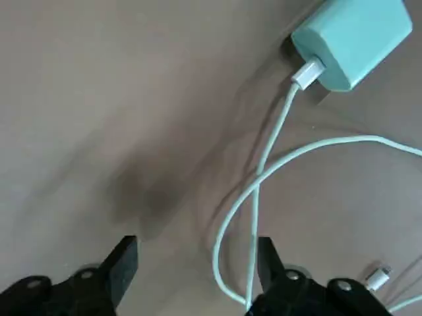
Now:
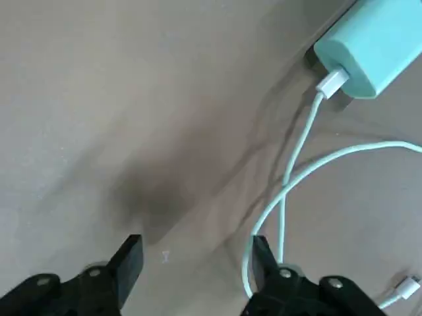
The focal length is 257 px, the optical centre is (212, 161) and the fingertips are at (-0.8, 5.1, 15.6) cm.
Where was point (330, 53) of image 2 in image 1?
[306, 43]
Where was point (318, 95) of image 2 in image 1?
[293, 86]
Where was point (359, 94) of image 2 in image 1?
[334, 86]
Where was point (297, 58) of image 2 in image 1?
[274, 48]
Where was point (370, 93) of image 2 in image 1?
[345, 86]
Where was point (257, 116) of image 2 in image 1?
[232, 105]
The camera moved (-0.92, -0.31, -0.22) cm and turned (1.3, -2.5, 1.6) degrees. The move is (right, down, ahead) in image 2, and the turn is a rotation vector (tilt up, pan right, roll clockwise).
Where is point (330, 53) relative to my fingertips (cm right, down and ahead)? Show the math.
Match in image 1: (306, 43)
Lens distortion: small
Without the rotation = (306, 43) rotated by (-1.3, 2.5, -1.6) degrees = (315, 45)
Disparity in x = 315 - 330 = -15 px
Pixels from centre = 315 - 212 = 103 px
Depth = (focal length * move right - pixels from centre * move ahead) / disparity = (257 * (-0.92) - 103 * (-0.22)) / (-15) = (-236.44 - (-22.66)) / (-15) = -213.78 / (-15) = 14.3 cm
Right of the camera ~ 6.6 cm
Down from the camera ~ -6.1 cm
From the fingertips = (right, down, depth) - fingertips = (6.6, -6.1, 14.3) - (-0.8, 5.1, 15.6) = (7.4, -11.2, -1.3) cm
Between the fingers? no
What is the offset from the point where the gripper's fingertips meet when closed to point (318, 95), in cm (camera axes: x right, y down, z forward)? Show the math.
Match in image 1: (293, 86)
Lens distortion: small
Without the rotation = (293, 86) rotated by (-1.3, 2.5, -1.6) degrees = (303, 89)
Disparity in x = 303 - 318 = -15 px
Pixels from centre = 303 - 212 = 91 px
Depth = (focal length * move right - pixels from centre * move ahead) / disparity = (257 * (-0.92) - 91 * (-0.22)) / (-15) = (-236.44 - (-20.02)) / (-15) = -216.42 / (-15) = 14.4 cm
Right of the camera = (x - centre x) * depth / focal length = (318 - 212) * 14.4 / 257 = 5.9 cm
Down from the camera = (y - centre y) * depth / focal length = (95 - 161) * 14.4 / 257 = -3.7 cm
From the fingertips = (right, down, depth) - fingertips = (5.9, -3.7, 14.4) - (-0.8, 5.1, 15.6) = (6.7, -8.8, -1.2) cm
Between the fingers? no
